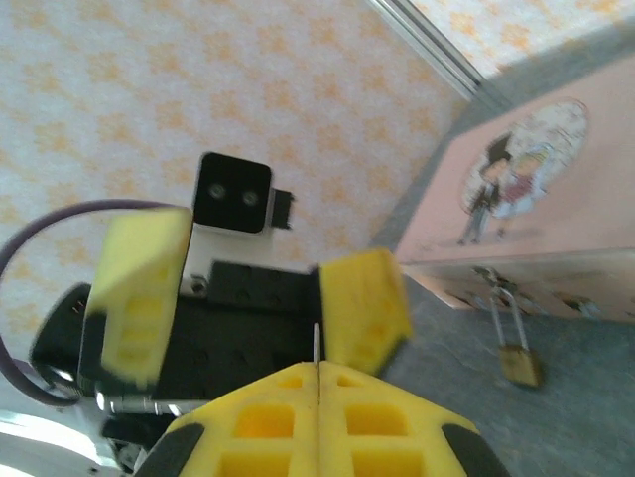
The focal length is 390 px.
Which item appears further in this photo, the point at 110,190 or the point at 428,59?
the point at 428,59

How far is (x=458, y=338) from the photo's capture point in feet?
1.25

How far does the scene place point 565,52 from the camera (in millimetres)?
528

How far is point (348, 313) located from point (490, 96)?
61.2 cm

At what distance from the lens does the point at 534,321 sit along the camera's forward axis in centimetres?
32.1

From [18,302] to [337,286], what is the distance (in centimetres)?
71.4

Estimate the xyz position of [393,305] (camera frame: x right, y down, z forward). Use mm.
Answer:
(26, 25, 139)

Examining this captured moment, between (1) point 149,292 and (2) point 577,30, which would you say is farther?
(2) point 577,30

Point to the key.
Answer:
(317, 344)

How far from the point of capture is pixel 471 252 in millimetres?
301

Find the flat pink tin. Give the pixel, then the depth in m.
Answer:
[536,200], 0.276 m

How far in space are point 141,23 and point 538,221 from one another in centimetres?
66.5

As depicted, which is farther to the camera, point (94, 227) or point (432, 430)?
point (94, 227)

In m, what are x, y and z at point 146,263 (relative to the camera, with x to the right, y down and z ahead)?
(-0.050, 0.008, 0.110)

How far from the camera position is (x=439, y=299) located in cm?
44.1

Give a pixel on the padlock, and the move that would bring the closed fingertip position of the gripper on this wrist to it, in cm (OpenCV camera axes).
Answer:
(518,364), offset (14.8, 6.2, 19.6)

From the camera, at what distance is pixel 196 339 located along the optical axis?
0.17 m

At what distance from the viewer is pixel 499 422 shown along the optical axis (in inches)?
11.57

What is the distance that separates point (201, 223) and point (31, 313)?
0.64 metres

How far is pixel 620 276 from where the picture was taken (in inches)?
8.56
